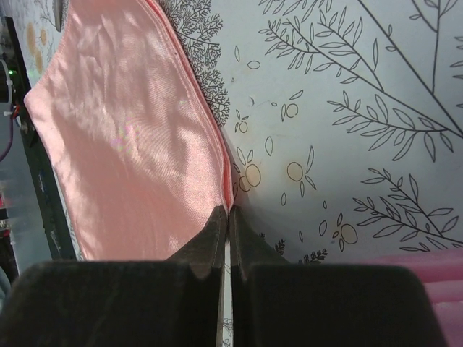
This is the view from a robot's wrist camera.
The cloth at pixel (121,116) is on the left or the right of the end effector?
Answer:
Left.
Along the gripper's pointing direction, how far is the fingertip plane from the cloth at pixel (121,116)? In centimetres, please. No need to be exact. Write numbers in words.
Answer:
Nine centimetres.
